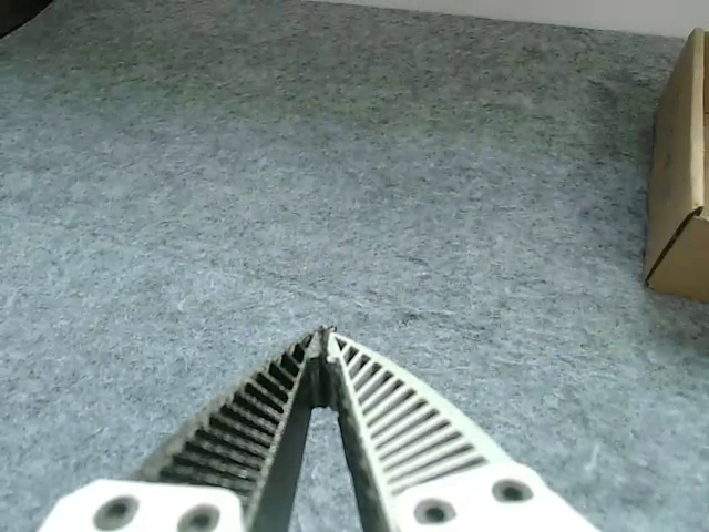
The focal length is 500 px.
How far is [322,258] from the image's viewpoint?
261mm

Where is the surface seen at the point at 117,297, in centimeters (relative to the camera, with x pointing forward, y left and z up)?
(25.4, 12.0, -1.6)

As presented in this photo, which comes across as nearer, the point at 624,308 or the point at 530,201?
the point at 624,308

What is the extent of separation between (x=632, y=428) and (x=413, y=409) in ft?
0.46

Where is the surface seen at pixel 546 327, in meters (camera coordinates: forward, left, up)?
(0.226, -0.086, -0.028)

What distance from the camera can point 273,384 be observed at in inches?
4.25

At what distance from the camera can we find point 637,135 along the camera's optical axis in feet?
1.01

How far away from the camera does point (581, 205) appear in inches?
10.71

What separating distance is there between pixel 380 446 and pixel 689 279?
0.641 feet

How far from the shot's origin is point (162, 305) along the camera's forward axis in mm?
249

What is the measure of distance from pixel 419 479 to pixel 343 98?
31.2 centimetres

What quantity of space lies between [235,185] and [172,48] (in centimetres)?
19.2

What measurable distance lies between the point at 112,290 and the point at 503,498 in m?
0.23

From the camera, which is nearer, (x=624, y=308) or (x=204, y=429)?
(x=204, y=429)

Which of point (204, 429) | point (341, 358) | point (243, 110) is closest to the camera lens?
point (204, 429)

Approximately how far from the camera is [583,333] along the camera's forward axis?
22.3 centimetres

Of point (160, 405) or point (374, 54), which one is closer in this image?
point (160, 405)

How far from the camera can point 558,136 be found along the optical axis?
31.1cm

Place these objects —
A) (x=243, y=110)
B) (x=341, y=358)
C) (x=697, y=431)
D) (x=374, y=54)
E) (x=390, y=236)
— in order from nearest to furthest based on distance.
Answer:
(x=341, y=358)
(x=697, y=431)
(x=390, y=236)
(x=243, y=110)
(x=374, y=54)

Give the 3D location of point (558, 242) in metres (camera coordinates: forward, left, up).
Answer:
(0.257, -0.104, 0.012)

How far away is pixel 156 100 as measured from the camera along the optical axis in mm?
369

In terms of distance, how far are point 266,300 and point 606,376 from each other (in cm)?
15.6

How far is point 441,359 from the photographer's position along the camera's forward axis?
21.9 cm
